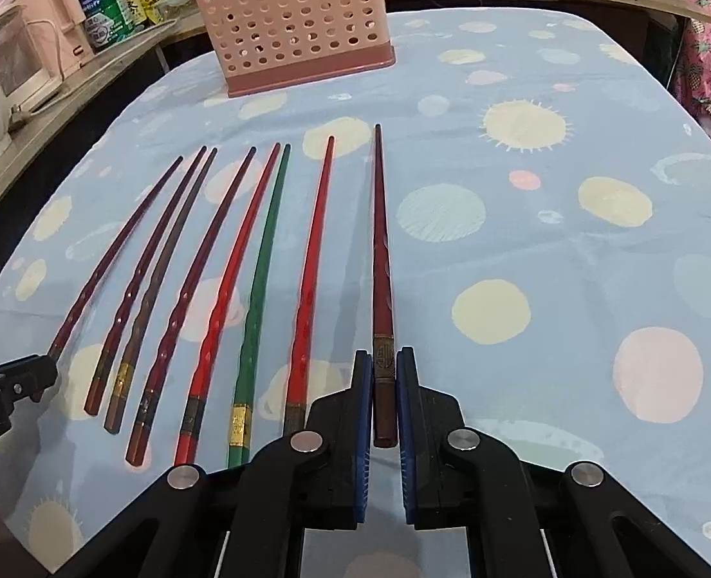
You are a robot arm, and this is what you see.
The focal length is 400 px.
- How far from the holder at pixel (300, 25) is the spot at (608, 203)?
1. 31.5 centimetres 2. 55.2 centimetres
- 1.
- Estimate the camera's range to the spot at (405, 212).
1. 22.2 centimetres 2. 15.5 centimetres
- 1.
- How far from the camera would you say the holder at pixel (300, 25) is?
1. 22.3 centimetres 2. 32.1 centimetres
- 2.
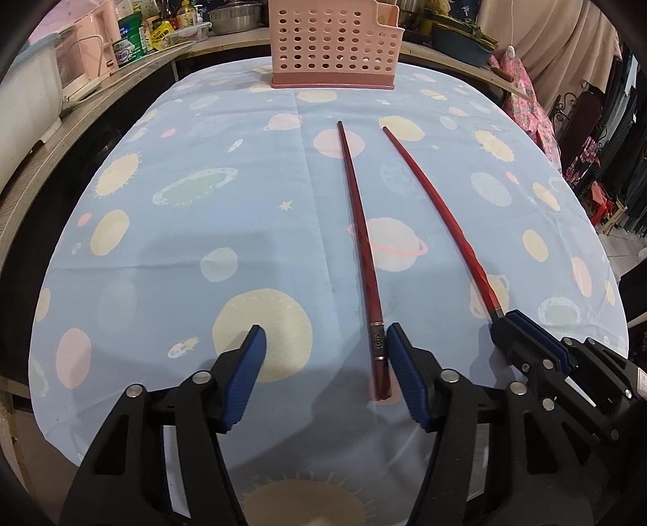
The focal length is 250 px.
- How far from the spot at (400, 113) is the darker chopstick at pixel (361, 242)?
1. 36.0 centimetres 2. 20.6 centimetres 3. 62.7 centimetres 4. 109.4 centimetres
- 2.
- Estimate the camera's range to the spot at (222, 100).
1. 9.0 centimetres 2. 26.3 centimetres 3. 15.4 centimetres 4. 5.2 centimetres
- 2.
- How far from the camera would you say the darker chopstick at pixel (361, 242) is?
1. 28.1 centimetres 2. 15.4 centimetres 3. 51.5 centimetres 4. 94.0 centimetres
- 2.
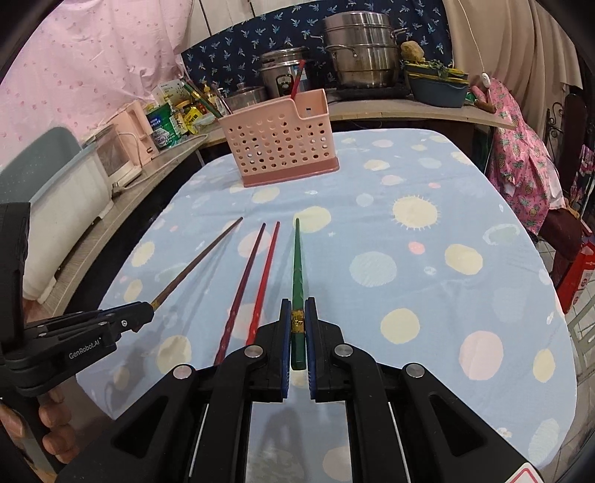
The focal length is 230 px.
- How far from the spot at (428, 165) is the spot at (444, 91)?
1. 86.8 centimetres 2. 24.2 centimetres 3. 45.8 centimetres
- 3.
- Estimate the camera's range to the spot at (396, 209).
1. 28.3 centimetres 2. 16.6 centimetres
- 1.
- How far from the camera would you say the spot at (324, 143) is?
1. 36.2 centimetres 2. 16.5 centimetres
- 1.
